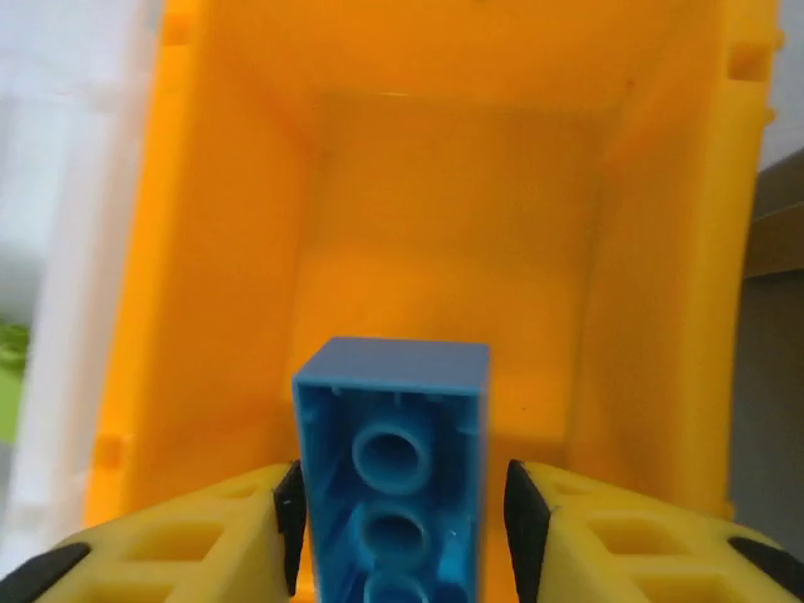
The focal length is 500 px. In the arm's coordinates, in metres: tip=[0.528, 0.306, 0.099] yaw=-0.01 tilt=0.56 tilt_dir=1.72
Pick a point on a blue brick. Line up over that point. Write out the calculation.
Blue brick: at (392, 465)
Spot straight below the gripper: (404, 489)
Offset right in the picture ≈ -0.002 m
Offset up in the picture ≈ 0.005 m
Picture right, in the arm's axes = (cos(yaw), sin(yaw)) = (cos(-0.01), sin(-0.01)) = (1.000, -0.010)
Picture up, in the arm's axes = (-sin(yaw), cos(yaw)) = (0.010, 1.000)
Move = offset right × picture right + offset up × picture up = -0.002 × (1.000, -0.010) + 0.005 × (0.010, 1.000) = (-0.002, 0.005) m
New position = tip + move = (0.528, 0.306) + (-0.002, 0.005) = (0.526, 0.311) m
Distance to move = √((-0.002)² + 0.005²) = 0.005 m
Lined up to begin with (within 0.02 m)? 0.005 < 0.02, so yes
